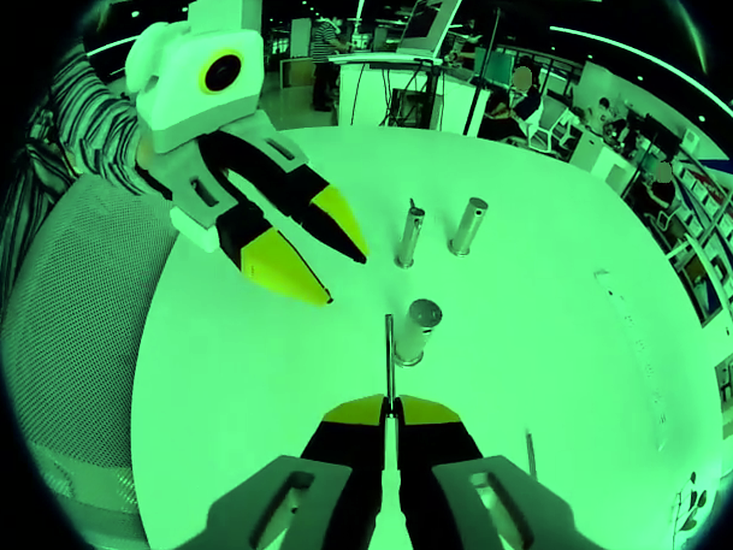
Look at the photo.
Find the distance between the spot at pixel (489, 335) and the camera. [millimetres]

Estimated at 201 mm.

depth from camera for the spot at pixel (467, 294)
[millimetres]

Close to 227 mm.

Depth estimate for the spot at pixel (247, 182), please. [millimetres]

Close to 332 mm.

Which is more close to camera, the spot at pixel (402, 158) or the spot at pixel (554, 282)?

It's the spot at pixel (554, 282).

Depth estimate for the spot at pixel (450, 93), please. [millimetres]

Maybe 1508 mm.

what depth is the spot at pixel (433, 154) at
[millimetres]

Its depth is about 421 mm.

